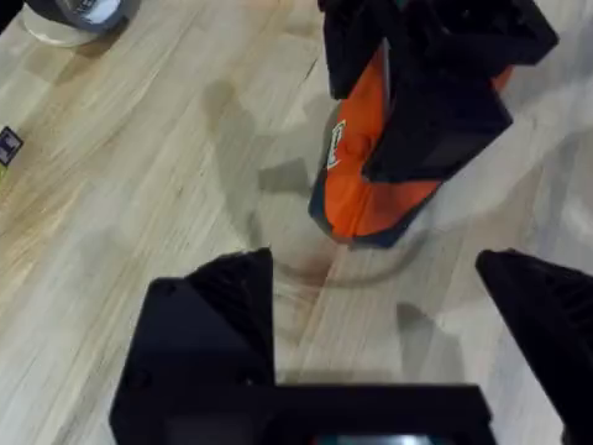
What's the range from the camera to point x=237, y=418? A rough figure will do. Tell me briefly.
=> Point x=237, y=418 sits about 9 cm away.
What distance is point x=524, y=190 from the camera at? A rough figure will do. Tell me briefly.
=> It's about 39 cm away.
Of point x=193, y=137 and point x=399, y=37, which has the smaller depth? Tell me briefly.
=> Pretty sure it's point x=399, y=37.
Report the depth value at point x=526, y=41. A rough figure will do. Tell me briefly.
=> Approximately 19 cm.
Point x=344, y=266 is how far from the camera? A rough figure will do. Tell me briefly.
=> Roughly 37 cm from the viewpoint.
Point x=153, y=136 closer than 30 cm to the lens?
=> no
